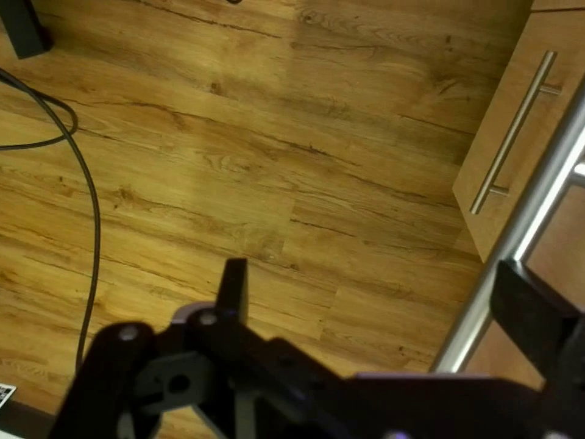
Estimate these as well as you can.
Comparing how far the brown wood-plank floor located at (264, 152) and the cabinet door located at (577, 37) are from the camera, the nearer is the cabinet door.
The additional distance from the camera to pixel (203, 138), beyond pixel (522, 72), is 322 millimeters.
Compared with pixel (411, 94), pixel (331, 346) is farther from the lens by 277 millimeters.
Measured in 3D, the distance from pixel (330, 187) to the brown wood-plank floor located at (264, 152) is 156 millimeters.
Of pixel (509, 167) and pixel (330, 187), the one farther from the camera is pixel (330, 187).
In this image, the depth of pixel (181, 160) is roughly 981 millimeters.
